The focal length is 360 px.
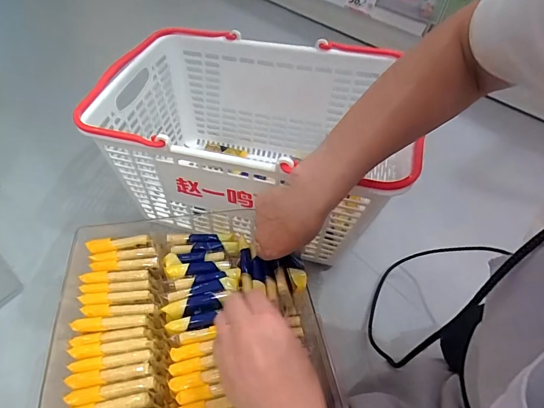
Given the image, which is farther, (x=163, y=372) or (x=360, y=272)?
(x=360, y=272)

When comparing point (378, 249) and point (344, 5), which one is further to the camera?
point (344, 5)

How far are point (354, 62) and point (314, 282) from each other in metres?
0.384

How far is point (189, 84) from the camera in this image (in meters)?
0.777

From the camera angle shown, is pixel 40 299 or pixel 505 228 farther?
pixel 505 228

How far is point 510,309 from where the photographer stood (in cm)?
25.4

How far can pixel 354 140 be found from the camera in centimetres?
35.9

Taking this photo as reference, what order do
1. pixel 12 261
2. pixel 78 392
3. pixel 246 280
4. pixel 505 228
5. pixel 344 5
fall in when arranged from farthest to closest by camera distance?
pixel 344 5
pixel 505 228
pixel 12 261
pixel 246 280
pixel 78 392

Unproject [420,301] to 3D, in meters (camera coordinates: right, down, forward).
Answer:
(0.225, 0.149, 0.606)

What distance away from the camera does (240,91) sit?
29.72 inches

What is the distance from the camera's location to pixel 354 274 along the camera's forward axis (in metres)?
0.651

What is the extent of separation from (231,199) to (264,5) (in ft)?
4.046

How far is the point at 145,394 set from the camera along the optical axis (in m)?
0.367

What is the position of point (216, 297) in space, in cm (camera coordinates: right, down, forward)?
(-7.0, 11.3, 44.3)

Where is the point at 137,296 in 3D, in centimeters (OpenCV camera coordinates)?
(-16.9, 11.5, 43.9)

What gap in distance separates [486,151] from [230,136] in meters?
0.553

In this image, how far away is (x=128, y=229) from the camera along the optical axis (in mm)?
701

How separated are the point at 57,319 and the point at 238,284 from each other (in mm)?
222

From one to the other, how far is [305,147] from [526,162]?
446 mm

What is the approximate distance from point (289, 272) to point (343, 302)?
7.27 inches

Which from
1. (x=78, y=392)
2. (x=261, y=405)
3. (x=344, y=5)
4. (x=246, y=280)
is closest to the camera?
(x=261, y=405)

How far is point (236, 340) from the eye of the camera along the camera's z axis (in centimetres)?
30.8

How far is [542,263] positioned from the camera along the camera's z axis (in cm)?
23.1
